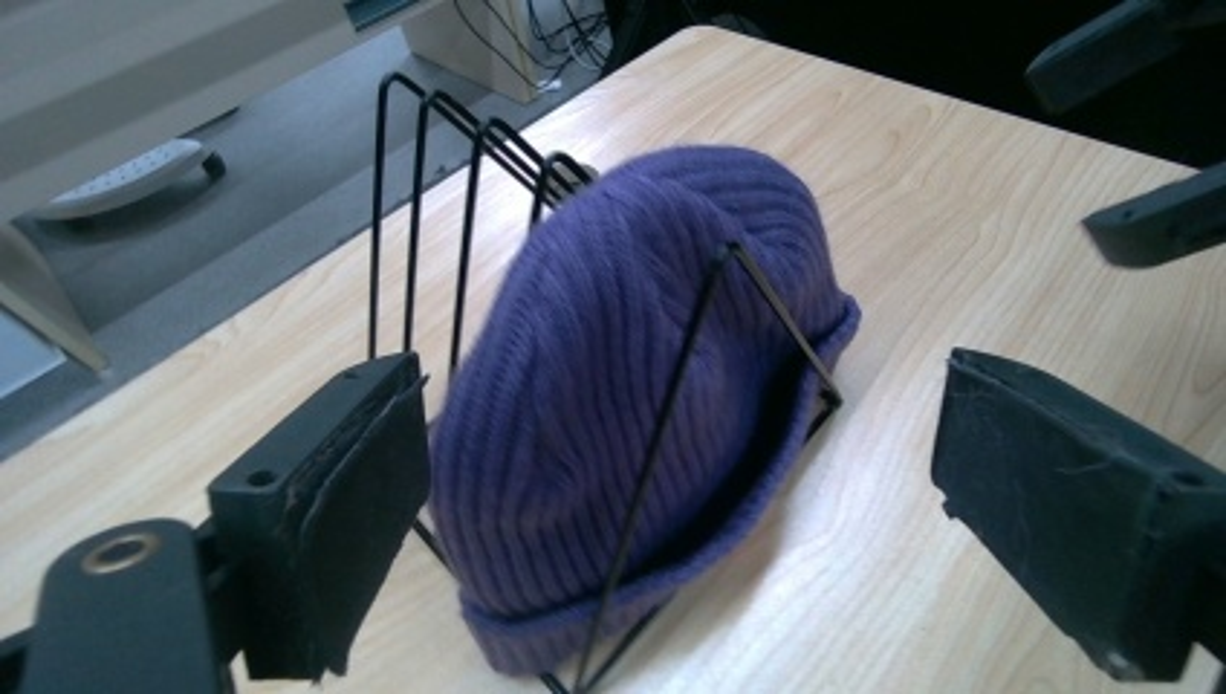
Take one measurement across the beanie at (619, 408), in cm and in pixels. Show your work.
True size ~ 19.1 cm
Edges: (467, 624), (789, 168)
Size in pixels = sqrt((789 - 467)**2 + (624 - 168)**2) = 558 px
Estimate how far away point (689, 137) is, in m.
0.480
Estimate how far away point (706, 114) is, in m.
0.497
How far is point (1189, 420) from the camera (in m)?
0.293
